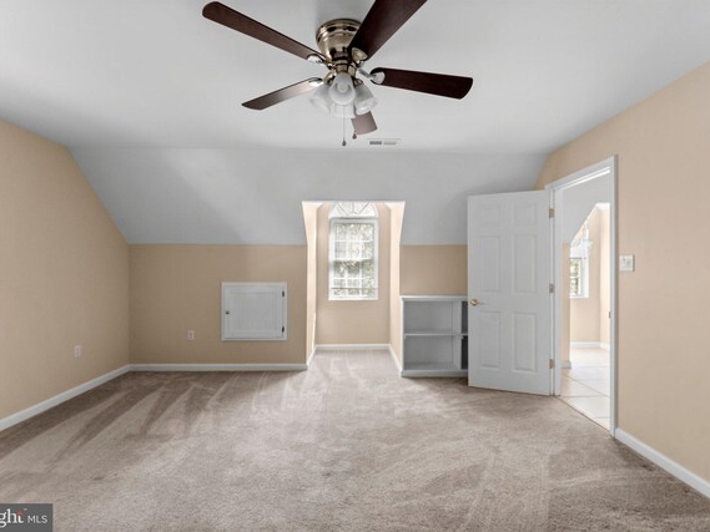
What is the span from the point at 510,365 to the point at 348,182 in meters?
2.54

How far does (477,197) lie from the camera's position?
4240 millimetres

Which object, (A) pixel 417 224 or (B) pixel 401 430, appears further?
(A) pixel 417 224

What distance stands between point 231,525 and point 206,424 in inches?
55.8

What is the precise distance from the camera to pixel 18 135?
134 inches

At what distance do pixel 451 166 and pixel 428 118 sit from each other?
1169 millimetres

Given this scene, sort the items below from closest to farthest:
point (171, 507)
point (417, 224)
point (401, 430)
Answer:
point (171, 507)
point (401, 430)
point (417, 224)

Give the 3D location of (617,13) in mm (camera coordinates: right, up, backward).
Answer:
(1167, 1127, -1776)

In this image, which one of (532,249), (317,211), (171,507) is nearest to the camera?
(171,507)

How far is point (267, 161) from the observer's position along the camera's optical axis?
4.16 m

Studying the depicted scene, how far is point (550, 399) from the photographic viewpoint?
3.87 meters

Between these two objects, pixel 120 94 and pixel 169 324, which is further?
pixel 169 324

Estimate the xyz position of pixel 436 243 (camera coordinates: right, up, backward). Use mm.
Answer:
(995, 275, -4940)

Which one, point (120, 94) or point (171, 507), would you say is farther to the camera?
point (120, 94)

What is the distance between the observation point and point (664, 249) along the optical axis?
2.54 meters

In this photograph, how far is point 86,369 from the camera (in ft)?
13.9

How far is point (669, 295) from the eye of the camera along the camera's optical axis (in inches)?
98.3

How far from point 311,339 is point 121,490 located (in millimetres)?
3276

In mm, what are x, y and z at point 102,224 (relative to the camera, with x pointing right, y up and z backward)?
(-2766, 453, -4537)

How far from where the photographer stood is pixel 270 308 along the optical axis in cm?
498

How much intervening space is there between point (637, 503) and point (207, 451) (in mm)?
2638

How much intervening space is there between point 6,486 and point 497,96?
12.6 ft

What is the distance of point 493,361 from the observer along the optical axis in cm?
421
